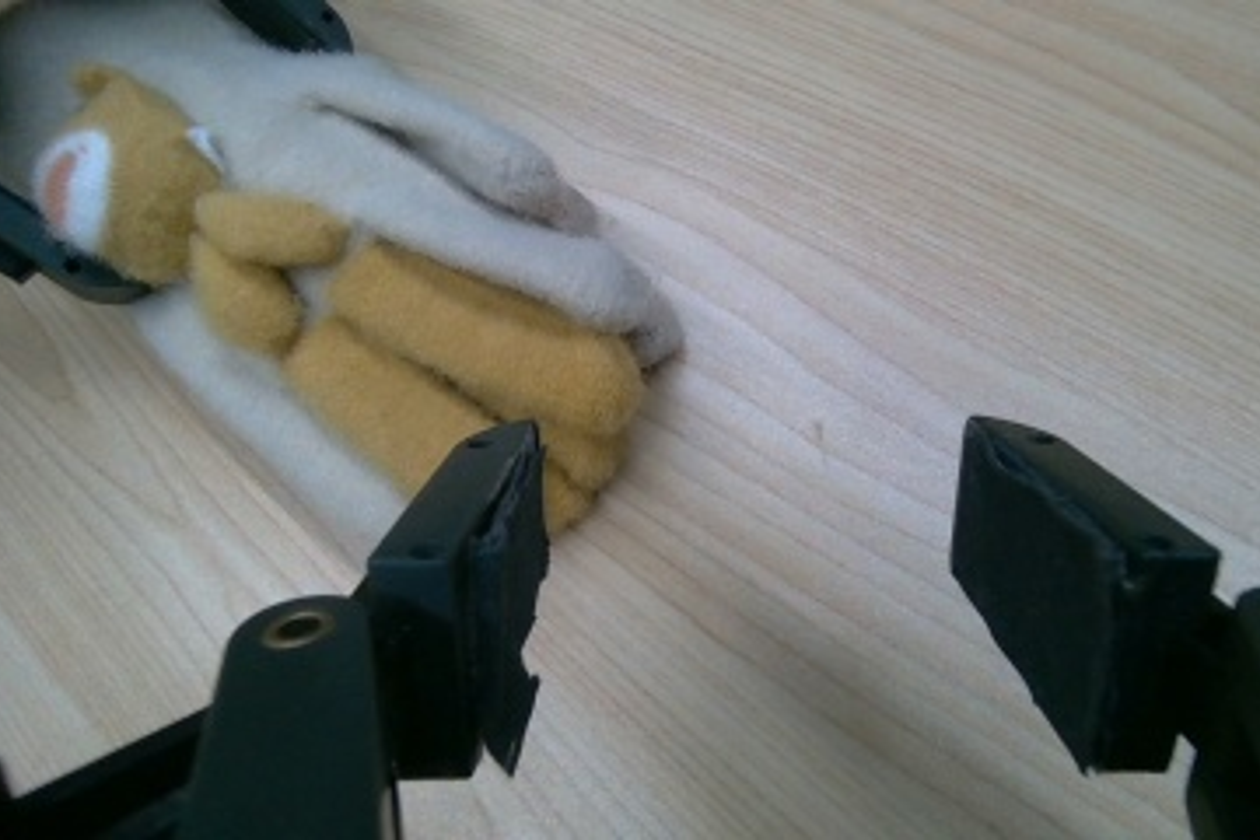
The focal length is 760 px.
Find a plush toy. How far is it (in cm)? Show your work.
Pixel: (250, 166)
Endpoints: (178, 374), (450, 102)
Span in pixels = sqrt((450 - 178)^2 + (374 - 102)^2) = 385 px
Real span: about 8.6 cm
Distance = focal length * real span / span in pixels = 760 * 8.6 / 385 = 17.0 cm
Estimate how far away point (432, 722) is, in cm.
6.8
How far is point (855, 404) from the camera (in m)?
0.164
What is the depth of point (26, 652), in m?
0.162
